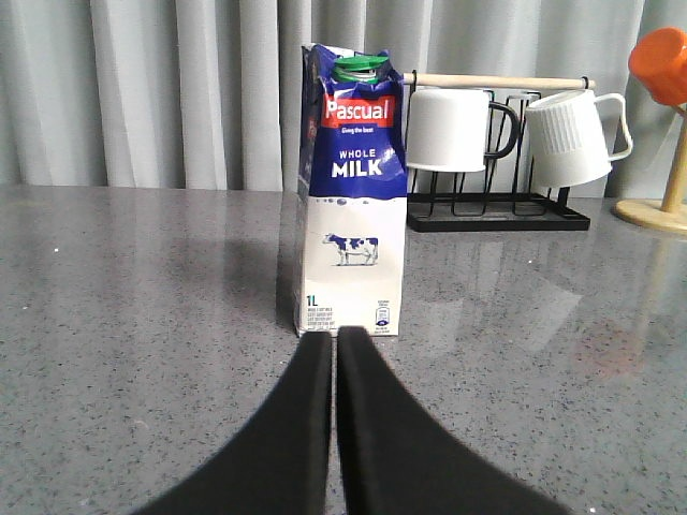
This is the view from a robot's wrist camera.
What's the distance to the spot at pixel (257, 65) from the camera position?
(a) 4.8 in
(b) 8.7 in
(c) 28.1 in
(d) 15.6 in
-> (c) 28.1 in
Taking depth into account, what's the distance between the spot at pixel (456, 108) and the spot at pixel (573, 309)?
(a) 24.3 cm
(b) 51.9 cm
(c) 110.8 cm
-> (a) 24.3 cm
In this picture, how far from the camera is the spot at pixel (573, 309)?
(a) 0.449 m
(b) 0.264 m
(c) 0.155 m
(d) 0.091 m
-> (a) 0.449 m
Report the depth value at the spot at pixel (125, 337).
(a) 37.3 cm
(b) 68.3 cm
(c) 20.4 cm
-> (a) 37.3 cm
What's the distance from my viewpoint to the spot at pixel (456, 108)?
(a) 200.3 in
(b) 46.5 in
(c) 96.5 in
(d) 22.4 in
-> (d) 22.4 in
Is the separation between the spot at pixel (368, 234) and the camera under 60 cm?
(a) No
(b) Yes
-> (b) Yes
